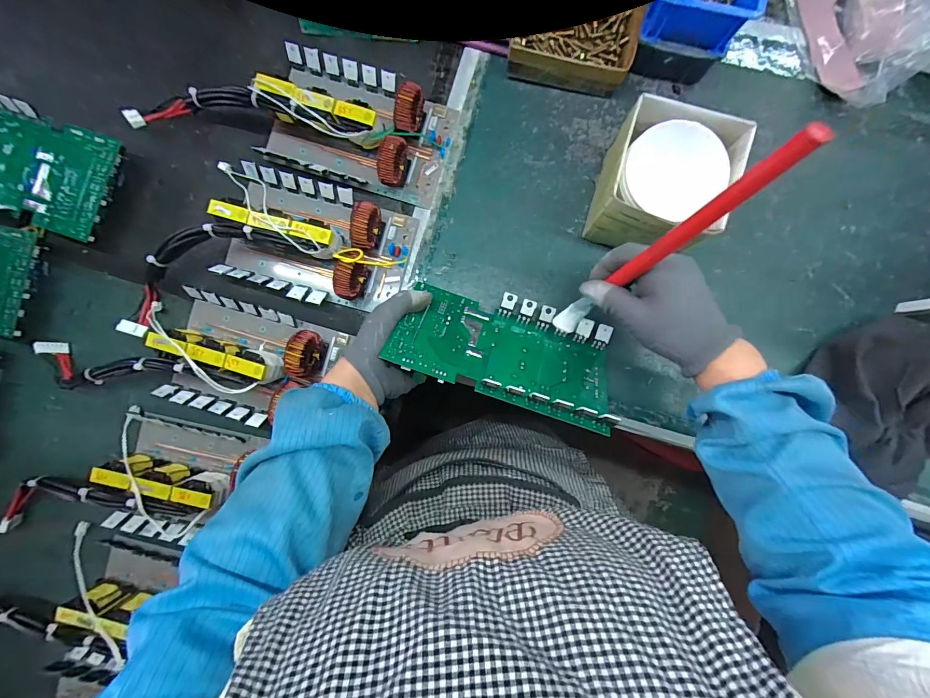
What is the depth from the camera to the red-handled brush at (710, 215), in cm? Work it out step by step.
Opposite edges: (556, 328), (827, 126)
True size across the view ≈ 27.4 cm
Size in pixels = √((827 - 556)² + (328 - 126)²) = 338 px
Focal length ≈ 390 px
Distance = focal length · true size / size in pixels = 390 · 27.4 / 338 = 31.6 cm
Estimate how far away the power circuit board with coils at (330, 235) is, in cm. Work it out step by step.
Opposite edges: (206, 210), (416, 260)
True size across the view ≈ 24.5 cm
Size in pixels = √((416 - 206)² + (260 - 210)²) = 216 px
Distance = focal length · true size / size in pixels = 390 · 24.5 / 216 = 44.2 cm
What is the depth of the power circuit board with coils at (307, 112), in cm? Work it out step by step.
Opposite edges: (120, 109), (437, 197)
True size across the view ≈ 37.6 cm
Size in pixels = √((437 - 120)² + (197 - 109)²) = 329 px
Distance = focal length · true size / size in pixels = 390 · 37.6 / 329 = 44.6 cm
